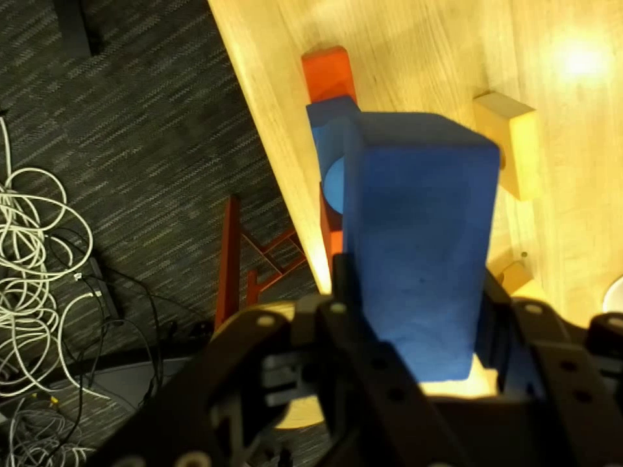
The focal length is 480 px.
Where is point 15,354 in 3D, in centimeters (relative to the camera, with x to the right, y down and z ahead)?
(-100.0, 41.0, 163.8)

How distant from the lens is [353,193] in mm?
141

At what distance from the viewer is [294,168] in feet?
1.494

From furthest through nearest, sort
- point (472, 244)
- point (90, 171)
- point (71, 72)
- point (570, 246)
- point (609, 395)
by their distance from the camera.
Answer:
point (90, 171), point (71, 72), point (570, 246), point (472, 244), point (609, 395)

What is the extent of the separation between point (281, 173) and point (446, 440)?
1.302ft

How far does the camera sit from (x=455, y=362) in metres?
0.146

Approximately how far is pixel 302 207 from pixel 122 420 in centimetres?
179.6

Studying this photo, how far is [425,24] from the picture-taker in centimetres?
40.3

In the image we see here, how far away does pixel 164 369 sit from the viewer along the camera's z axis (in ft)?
5.270

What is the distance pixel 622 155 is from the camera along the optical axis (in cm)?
47.4

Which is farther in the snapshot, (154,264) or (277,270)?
(154,264)

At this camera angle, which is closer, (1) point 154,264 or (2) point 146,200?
(2) point 146,200

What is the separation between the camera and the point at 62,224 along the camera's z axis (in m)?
1.495

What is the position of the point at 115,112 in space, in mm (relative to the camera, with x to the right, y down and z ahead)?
(-553, -343, 1360)

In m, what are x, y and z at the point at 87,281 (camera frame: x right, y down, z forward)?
(-0.737, 0.159, 1.584)

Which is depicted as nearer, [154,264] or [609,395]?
[609,395]

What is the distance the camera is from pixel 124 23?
4.133 ft

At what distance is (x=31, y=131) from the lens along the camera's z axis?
4.461 feet

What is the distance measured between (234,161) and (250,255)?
1.056 feet

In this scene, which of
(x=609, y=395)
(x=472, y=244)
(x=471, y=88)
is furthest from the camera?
(x=471, y=88)

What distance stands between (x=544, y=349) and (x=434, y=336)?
4.5cm

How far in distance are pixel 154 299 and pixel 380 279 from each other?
1.641 metres

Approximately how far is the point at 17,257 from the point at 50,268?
0.099 meters
